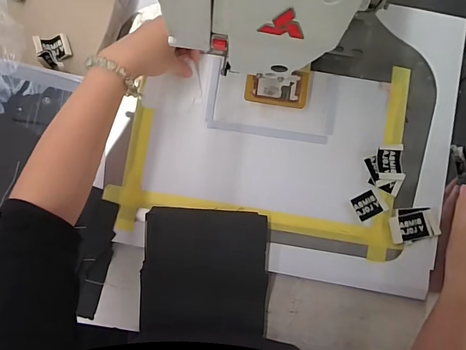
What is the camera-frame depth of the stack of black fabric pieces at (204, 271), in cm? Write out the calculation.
Opposite edges: (203, 209), (203, 331)
True size parallel to the image plane ≈ 15.9 cm
Size in pixels = 331 − 209 = 122 px
Focal length ≈ 360 px
Depth = focal length × true size ÷ size in pixels = 360 × 15.9 ÷ 122 = 46.9 cm
